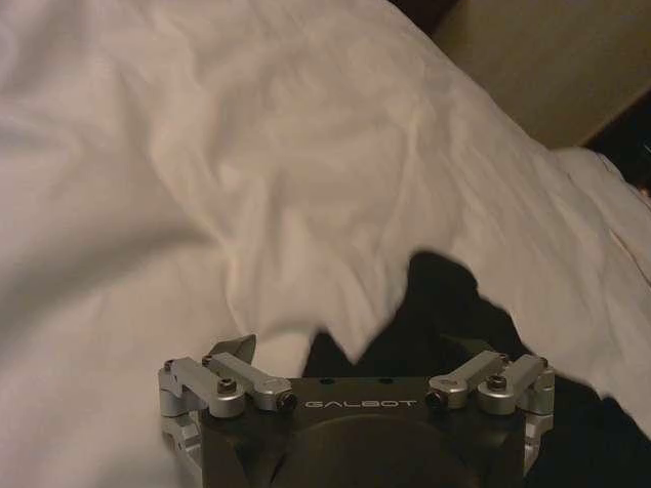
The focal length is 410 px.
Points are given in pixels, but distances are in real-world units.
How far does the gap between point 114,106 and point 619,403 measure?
55.1 cm

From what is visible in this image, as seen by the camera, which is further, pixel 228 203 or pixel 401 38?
pixel 401 38

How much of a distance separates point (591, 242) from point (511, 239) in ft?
0.968

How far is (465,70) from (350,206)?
311.8 cm

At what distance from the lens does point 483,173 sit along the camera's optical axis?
0.639m

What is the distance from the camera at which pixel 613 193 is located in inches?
45.63

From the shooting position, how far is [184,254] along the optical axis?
0.691 ft

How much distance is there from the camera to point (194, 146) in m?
0.273

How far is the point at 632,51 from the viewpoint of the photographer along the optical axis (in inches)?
109.39

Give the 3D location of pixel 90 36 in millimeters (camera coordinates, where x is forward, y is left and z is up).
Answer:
(294, 170, 150)

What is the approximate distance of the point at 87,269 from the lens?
174 mm

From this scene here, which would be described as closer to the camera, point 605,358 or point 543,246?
point 605,358

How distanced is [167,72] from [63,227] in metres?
0.187

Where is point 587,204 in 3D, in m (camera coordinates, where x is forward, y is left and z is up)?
(0.900, -0.588, 0.088)

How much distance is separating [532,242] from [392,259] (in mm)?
320

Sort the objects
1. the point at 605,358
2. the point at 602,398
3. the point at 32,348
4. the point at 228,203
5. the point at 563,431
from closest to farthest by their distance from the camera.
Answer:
the point at 32,348 < the point at 228,203 < the point at 563,431 < the point at 602,398 < the point at 605,358

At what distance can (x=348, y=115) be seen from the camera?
1.519 feet

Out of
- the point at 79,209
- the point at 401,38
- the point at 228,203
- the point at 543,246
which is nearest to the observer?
the point at 79,209

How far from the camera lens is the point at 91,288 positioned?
17.2 centimetres

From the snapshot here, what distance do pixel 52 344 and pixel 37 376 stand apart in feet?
0.042

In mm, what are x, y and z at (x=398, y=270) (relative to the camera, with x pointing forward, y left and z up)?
(333, -60, -22)

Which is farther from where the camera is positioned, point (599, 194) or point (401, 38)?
point (599, 194)

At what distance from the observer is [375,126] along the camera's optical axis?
0.487 meters
